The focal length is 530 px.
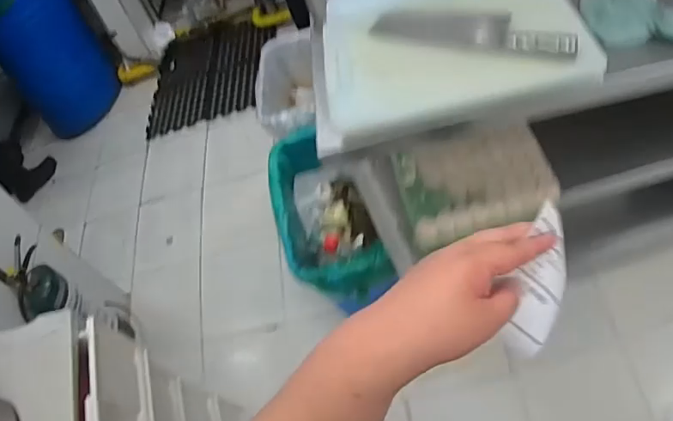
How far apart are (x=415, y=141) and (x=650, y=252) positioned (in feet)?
2.401

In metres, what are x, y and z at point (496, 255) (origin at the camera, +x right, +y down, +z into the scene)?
(0.108, 0.032, 0.347)

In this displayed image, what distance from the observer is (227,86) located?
2157mm

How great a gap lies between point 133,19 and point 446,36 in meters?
1.837

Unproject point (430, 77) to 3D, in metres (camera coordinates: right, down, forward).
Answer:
(0.125, -0.182, 0.700)

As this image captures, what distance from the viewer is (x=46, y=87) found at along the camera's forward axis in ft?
6.849

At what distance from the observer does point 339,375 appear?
0.336 metres

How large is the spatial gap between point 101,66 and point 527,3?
2.017 meters

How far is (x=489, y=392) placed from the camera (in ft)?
4.074

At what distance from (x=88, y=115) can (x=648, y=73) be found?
7.531ft

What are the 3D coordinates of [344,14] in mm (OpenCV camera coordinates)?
(4, -318, 829)

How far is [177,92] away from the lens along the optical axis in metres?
2.238

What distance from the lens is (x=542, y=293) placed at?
0.382 meters

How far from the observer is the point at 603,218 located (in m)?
1.282

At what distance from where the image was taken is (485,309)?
1.093ft

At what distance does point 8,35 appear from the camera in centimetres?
180.9
